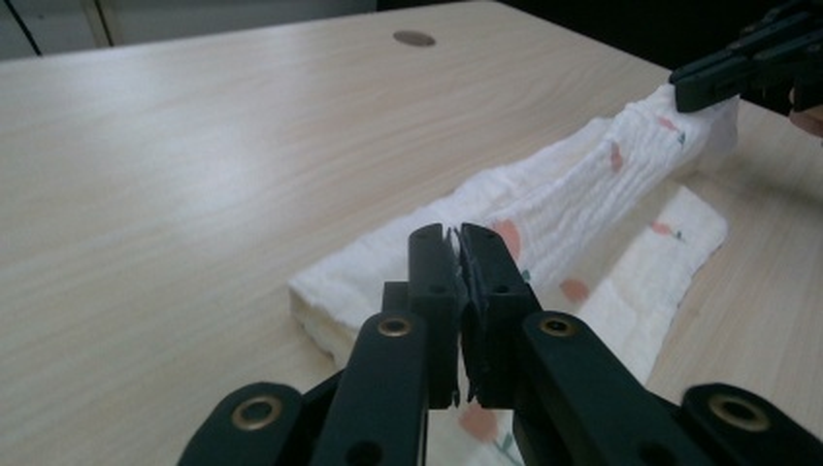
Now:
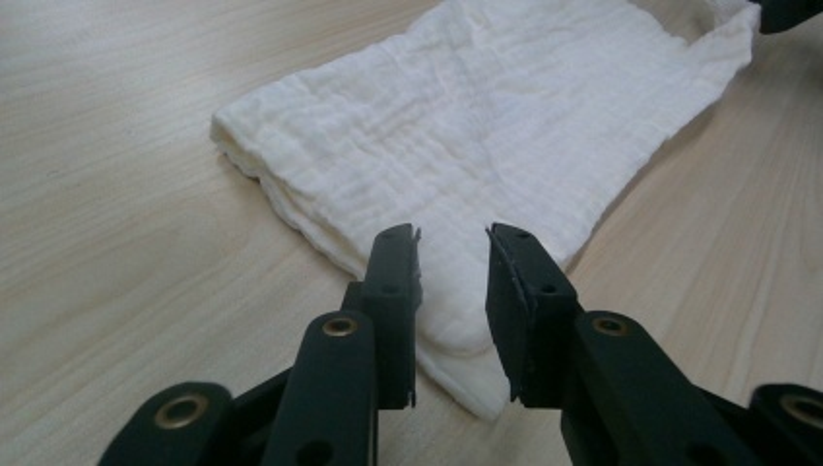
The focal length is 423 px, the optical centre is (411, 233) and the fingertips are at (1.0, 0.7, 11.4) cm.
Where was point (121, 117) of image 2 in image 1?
[211, 289]
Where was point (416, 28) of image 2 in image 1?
[458, 191]
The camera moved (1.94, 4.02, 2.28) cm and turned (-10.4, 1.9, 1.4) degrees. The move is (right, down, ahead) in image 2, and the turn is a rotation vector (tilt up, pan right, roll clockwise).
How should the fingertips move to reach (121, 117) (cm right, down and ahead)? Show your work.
Same point in image 1: (211, 289)
Lens distortion: small
With the camera's turn undone = (211, 289) rotated by (10.4, -1.9, -1.4) degrees = (196, 217)
Parallax in y = 217 - 117 = 100 px
Pixels from centre = 217 - 233 = -16 px
Depth = (focal length * move down - pixels from centre * move ahead) / parallax = (423 * 4.02 - (-16) * 2.28) / 100 = (1700.46 - (-36.48)) / 100 = 1736.94 / 100 = 17.4 cm
Right of the camera ≈ -12.1 cm
Down from the camera ≈ -4.8 cm
Offset = (right, down, depth) - fingertips = (-12.1, -4.8, 17.4) - (1.0, 0.7, 11.4) = (-13.1, -5.5, 6.0) cm
Is that point where the fingertips would close? no
